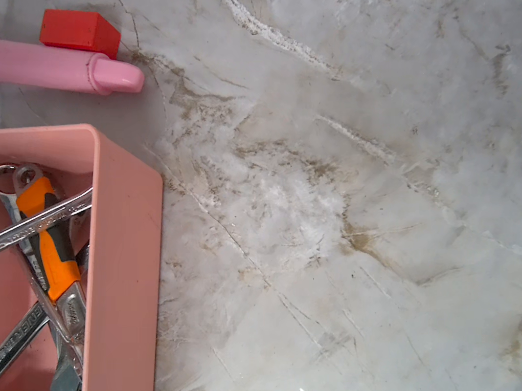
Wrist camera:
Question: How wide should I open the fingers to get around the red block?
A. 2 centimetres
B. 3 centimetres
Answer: B

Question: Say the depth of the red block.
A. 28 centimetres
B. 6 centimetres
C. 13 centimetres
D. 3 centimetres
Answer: A

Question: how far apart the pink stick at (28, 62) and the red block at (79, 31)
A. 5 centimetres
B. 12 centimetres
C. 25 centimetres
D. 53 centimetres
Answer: A

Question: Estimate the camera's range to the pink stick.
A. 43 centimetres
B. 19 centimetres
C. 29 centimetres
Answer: C

